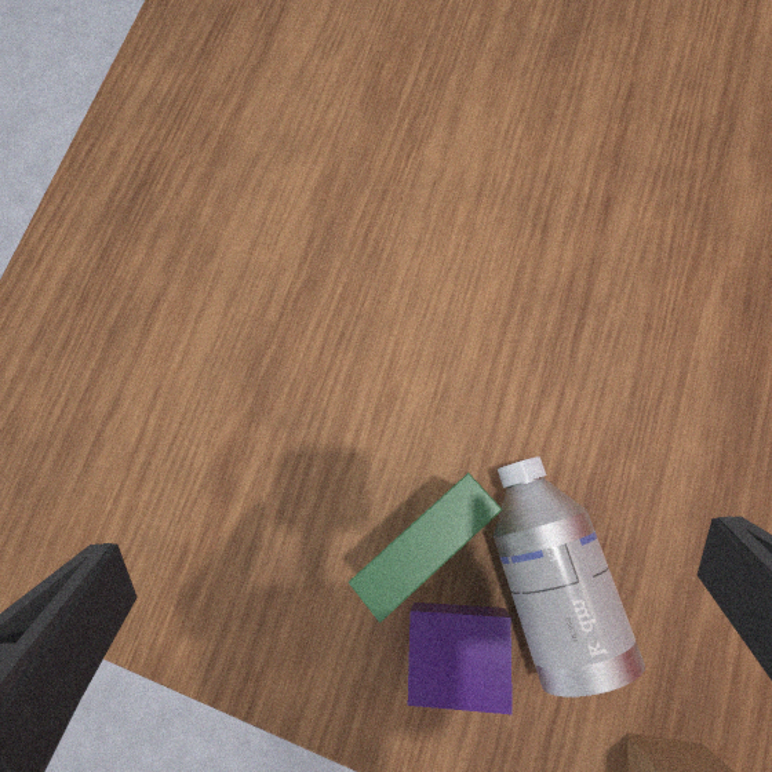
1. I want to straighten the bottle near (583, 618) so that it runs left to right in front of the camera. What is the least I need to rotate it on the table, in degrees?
about 74°
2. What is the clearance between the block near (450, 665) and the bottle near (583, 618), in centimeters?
about 0.6 centimeters
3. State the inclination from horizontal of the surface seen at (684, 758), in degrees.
about 90°
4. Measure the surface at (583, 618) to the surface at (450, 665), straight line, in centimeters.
about 8.9 centimeters
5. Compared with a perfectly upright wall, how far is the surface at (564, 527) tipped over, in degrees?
about 74°
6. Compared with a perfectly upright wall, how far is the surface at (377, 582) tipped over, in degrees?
about 90°
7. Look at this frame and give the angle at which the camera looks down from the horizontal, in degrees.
about 74°
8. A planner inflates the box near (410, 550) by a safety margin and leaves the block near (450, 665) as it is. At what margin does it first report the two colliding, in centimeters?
about 1.2 centimeters
